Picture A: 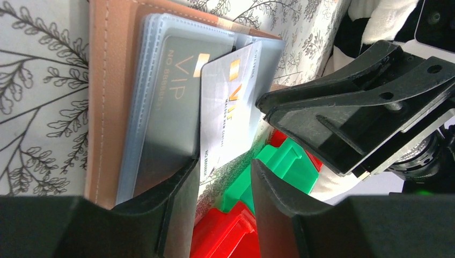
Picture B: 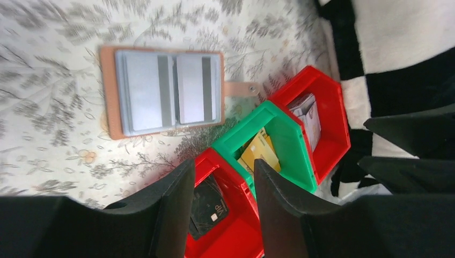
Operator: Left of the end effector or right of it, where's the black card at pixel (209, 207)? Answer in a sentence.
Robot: It's left for the black card at pixel (209, 207).
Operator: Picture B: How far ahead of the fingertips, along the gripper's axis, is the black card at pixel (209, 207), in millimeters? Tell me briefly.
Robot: Approx. 53 mm.
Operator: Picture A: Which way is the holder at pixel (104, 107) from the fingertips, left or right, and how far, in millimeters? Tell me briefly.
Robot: 40 mm to the left, roughly.
